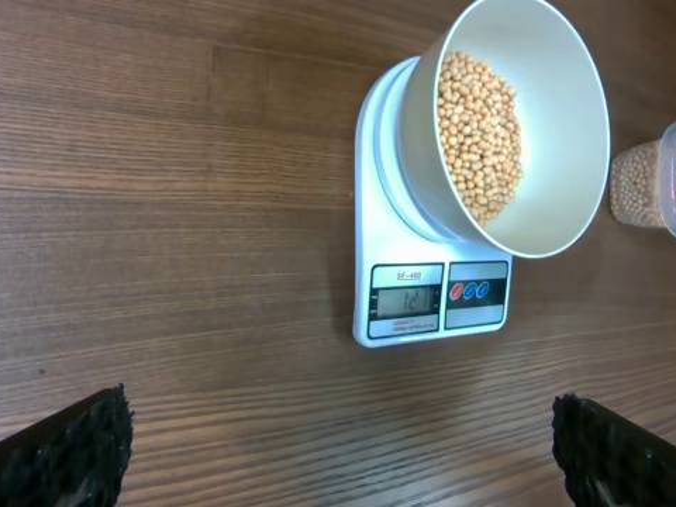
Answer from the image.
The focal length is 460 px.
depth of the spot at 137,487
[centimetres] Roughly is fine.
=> 27cm
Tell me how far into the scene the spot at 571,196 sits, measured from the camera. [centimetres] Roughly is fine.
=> 33cm
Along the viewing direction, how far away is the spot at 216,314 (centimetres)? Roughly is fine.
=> 29cm
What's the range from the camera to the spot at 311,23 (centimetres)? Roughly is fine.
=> 32cm
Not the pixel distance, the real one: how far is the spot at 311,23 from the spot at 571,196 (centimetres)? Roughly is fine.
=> 23cm
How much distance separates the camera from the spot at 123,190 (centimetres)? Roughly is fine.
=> 27cm
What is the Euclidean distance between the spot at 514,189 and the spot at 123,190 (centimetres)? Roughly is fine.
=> 28cm
